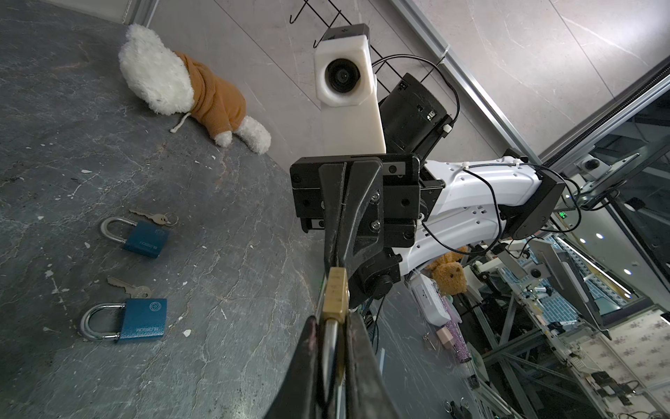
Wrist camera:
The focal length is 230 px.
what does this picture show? a white and black robot arm over a grey marbled surface, with a small brass-coloured piece at the gripper tips and padlocks, keys and a plush toy lying nearby.
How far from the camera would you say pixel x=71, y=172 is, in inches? Estimated at 10.9 inches.
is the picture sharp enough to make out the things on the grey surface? yeah, the padlocks and keys on the surface are reasonably clear, though the lighting is a bit dim.
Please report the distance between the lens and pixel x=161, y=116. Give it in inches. 17.6 inches, roughly.
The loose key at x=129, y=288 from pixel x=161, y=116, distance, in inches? Around 13.0 inches.
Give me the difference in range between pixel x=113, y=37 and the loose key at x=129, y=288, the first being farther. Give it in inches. Looks like 10.0 inches.
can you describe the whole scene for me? the view is tilted, looking across a scuffed grey surface with two blue padlocks, some keys and a fluffy white toy in a brown outfit. a white and black robot arm with a camera on it reaches in, and its gripper meets the dark fingers at the bottom of the photo around a brass-coloured piece. behind it there's a cluttered room with more equipment, metal framing and ceiling lights.
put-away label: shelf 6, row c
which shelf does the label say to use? shelf 6
